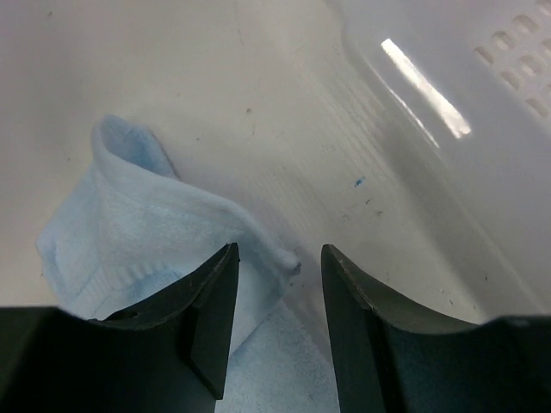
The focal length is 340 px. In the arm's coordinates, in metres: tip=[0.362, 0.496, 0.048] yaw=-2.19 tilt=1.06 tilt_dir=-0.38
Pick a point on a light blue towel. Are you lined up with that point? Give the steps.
Light blue towel: at (133, 230)
Where the gripper would land if lowered straight down: (302, 253)
Offset right in the picture ≈ -0.072 m
Offset up in the picture ≈ 0.011 m
Picture right, in the arm's axes = (cos(yaw), sin(yaw)) = (cos(-2.19), sin(-2.19)) = (-0.580, -0.814)
Picture up, in the arm's axes = (-sin(yaw), cos(yaw)) = (0.814, -0.580)
Move = offset right × picture right + offset up × picture up = -0.072 × (-0.580, -0.814) + 0.011 × (0.814, -0.580) = (0.051, 0.052) m
New position = tip + move = (0.362, 0.496) + (0.051, 0.052) = (0.413, 0.548) m
Distance to move = √(0.051² + 0.052²) = 0.073 m
Lined up (within 0.02 m)? 0.073 ≥ 0.02, so no
